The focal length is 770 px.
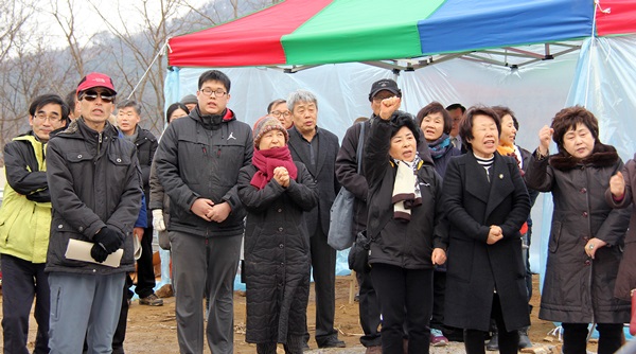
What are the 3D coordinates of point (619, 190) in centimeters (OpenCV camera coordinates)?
(157, 7, 402)

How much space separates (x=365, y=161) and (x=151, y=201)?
5.24ft

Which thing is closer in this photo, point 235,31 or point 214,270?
point 214,270

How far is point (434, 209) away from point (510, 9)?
6.05 ft

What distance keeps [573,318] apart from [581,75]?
2.11 m

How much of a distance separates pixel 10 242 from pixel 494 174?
9.68 feet

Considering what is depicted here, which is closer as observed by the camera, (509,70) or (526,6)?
(526,6)

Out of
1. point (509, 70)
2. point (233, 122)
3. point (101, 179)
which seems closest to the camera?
point (101, 179)

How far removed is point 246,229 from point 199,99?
2.93 feet

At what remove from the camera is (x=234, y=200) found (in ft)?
15.7

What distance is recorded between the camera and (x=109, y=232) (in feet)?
13.3

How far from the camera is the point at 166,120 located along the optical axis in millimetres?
6891

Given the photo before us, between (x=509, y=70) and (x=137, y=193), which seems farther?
(x=509, y=70)

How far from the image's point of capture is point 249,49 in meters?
6.72

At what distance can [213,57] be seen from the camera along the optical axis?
22.8ft

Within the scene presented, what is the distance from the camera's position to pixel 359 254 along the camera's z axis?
4.69 meters

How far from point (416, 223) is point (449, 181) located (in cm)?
31

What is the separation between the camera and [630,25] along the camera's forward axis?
5.27m

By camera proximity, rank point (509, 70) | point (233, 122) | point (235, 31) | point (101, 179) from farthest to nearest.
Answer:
point (509, 70) → point (235, 31) → point (233, 122) → point (101, 179)

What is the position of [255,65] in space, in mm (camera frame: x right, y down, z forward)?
(-535, -966, 6676)

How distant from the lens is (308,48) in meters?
6.40

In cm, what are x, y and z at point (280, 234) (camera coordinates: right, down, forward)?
(-24, 36, 488)

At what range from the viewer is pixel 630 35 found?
213 inches
